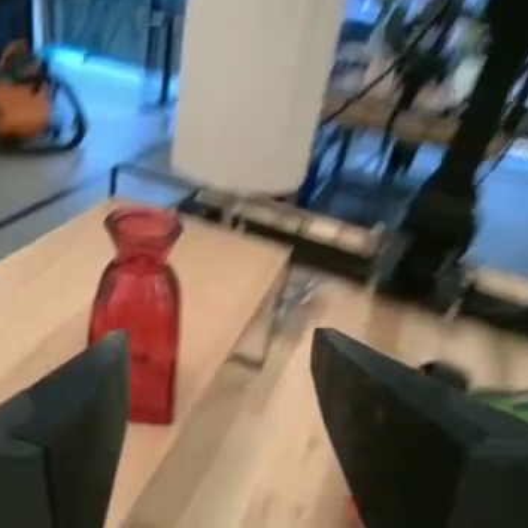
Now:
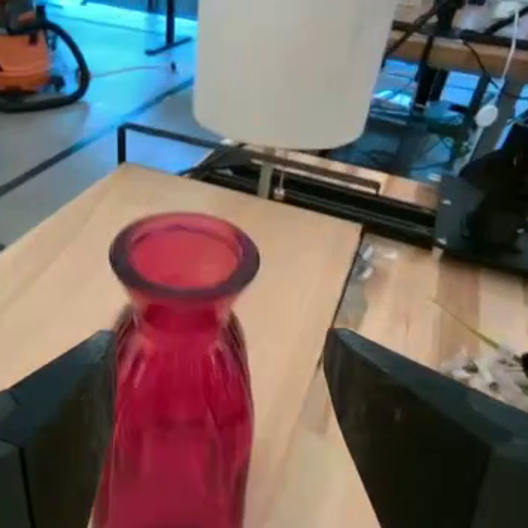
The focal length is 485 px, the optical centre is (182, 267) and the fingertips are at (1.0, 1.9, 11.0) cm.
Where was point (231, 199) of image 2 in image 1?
[196, 226]
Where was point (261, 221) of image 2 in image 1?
[214, 246]
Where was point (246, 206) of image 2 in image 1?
[207, 234]
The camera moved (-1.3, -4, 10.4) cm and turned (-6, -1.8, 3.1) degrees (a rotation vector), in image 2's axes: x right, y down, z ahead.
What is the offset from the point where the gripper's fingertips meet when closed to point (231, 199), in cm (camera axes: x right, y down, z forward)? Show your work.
Match in image 1: (196, 226)
Lens distortion: small
With the camera's turn undone = (196, 226) rotated by (6, 1.8, -3.1) degrees = (208, 173)
Shift in y = 173 - 199 = -26 px
Pixels from centre = 173 - 267 = -94 px
Depth = (focal length · move down - pixels from centre · move ahead) / shift = (485 · (-4) - (-94) · 10.4) / (-26) = (-1940 - (-977.6)) / (-26) = -962.4 / (-26) = 37.0 cm
Right of the camera = (x - centre x) · depth / focal length = (231 - 182) · 37.0 / 485 = 3.7 cm
Down from the camera = (y - centre y) · depth / focal length = (199 - 267) · 37.0 / 485 = -5.2 cm
Offset = (right, down, depth) - fingertips = (3.7, -5.2, 37.0) - (1.0, 1.9, 11.0) = (2.7, -7.1, 26.0) cm
Between the fingers? no
